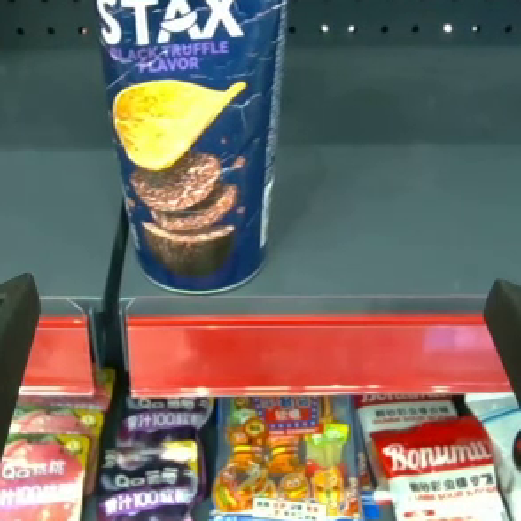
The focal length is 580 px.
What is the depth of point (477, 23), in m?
0.46
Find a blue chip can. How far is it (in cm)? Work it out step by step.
Pixel: (186, 139)
Opposite edges: (116, 143), (275, 143)
Size in pixels = 275 - 116 = 159 px
True size ≈ 6.5 cm
Depth = focal length · true size / size in pixels = 580 · 6.5 / 159 = 23.7 cm
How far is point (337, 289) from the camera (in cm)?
27.6
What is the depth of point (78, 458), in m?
0.63
